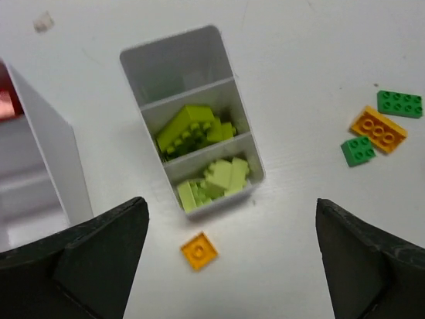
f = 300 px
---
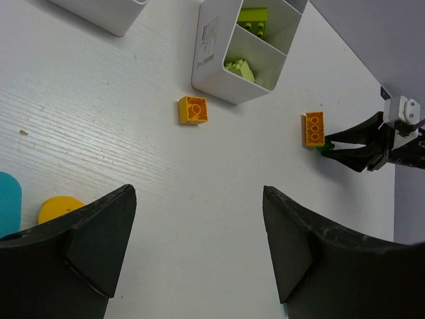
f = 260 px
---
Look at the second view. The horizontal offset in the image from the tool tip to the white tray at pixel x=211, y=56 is 9 mm right.
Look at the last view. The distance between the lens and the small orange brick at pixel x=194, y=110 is 348 mm.
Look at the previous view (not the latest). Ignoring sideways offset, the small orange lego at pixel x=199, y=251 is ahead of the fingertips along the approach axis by 64 mm.
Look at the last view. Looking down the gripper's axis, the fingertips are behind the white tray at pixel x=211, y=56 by 229 mm.
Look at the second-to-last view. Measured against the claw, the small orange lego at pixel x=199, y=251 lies left.
